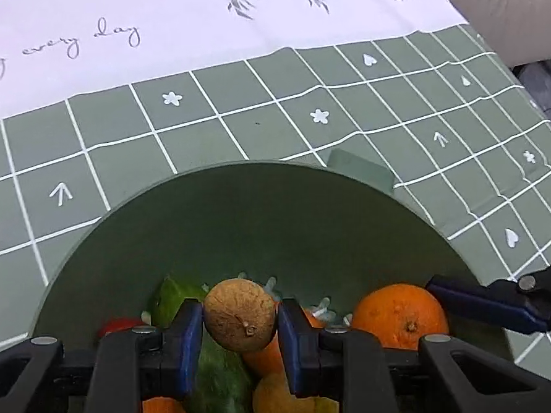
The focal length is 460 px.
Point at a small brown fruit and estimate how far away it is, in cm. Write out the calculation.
Location: (237, 305)
Edge pixels: (239, 279), (239, 352)
Apparent size = 352 - 279 = 73 px
True size ~ 2.5 cm
Distance from the camera = focal length * true size / apparent size = 460 * 2.5 / 73 = 15.8 cm
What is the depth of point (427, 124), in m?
0.361
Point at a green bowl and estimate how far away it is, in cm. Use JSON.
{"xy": [320, 230], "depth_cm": 22.2}
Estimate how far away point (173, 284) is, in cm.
21.0
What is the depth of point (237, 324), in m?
0.148
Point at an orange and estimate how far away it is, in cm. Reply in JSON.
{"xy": [399, 313], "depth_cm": 17.4}
